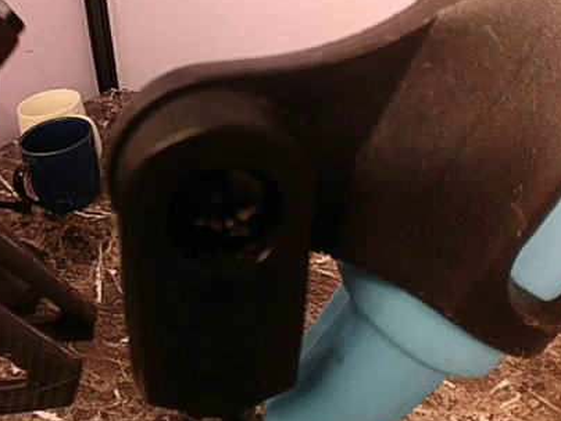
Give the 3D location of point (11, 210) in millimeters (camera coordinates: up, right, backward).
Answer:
(-2, -323, -511)

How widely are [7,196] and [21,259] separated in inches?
17.66

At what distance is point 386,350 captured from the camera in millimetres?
64

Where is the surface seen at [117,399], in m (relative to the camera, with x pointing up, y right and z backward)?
(-0.147, -0.121, -0.331)

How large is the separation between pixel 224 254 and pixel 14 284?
151 mm

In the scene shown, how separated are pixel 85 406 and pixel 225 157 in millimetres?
345

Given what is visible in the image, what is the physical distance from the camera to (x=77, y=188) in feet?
1.654

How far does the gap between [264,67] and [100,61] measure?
87.6 centimetres

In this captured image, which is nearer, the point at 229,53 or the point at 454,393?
the point at 454,393

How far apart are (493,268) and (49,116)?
1.908ft

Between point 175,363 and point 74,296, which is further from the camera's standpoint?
point 74,296

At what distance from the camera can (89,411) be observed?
1.046ft

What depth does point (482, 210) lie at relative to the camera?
0.053m

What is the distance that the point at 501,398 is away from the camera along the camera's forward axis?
343 mm

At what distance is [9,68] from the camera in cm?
65.8

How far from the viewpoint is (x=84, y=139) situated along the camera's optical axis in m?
0.487

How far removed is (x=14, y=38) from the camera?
14.4 cm

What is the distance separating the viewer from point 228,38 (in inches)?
26.88

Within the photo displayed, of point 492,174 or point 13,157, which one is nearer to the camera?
point 492,174

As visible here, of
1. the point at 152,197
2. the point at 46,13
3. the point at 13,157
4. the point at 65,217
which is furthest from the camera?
the point at 46,13

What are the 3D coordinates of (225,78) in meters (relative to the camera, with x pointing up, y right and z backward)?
(0.014, -0.006, -0.050)

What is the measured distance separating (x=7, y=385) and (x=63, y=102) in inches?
21.50

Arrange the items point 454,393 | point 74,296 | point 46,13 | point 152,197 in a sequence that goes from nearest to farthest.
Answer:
point 152,197
point 74,296
point 454,393
point 46,13
